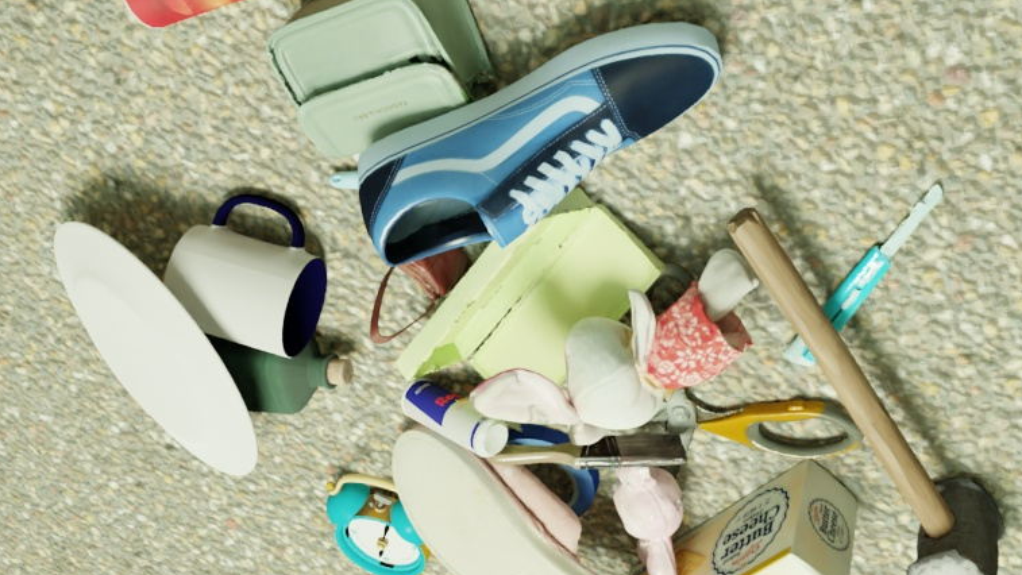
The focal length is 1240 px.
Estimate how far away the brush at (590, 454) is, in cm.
91.9
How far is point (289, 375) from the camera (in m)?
0.953
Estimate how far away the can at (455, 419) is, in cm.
94.6
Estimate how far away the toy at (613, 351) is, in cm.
82.4
